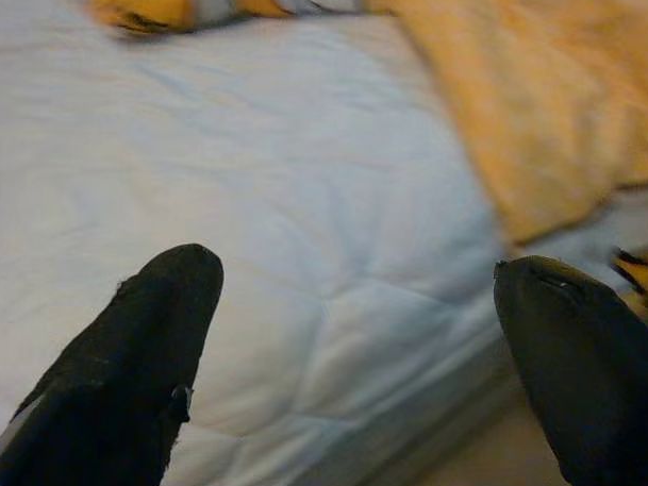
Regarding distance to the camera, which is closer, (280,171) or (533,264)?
(533,264)

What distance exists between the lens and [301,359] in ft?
0.988

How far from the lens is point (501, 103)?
1.061ft

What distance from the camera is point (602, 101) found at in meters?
0.314

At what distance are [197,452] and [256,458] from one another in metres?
0.041

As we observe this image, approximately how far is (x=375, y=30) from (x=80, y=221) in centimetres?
33.3

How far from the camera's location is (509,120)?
0.319 m

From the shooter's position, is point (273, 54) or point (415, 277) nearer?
point (415, 277)

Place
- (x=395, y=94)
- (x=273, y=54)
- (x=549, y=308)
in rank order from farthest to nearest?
(x=273, y=54) → (x=395, y=94) → (x=549, y=308)

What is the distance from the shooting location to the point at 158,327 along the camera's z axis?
0.068 metres

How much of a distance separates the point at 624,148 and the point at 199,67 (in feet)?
1.339

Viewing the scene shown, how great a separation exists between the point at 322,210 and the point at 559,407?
268mm

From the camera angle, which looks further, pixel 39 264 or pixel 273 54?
pixel 273 54

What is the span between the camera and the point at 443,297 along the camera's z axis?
324 mm

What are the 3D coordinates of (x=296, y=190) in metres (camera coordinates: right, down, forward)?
(-0.022, -0.041, 0.346)

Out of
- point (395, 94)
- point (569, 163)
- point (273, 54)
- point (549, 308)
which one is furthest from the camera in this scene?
point (273, 54)

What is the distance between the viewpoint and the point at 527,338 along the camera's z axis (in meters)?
0.087

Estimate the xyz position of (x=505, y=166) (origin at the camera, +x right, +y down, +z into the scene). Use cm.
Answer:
(13.3, -5.6, 31.7)

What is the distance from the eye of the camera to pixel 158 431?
6.9cm

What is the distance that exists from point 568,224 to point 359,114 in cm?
19.0

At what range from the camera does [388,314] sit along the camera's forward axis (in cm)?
31.3

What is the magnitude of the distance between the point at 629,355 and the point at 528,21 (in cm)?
37.6

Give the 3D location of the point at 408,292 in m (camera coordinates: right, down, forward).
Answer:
(0.061, 0.037, 0.316)
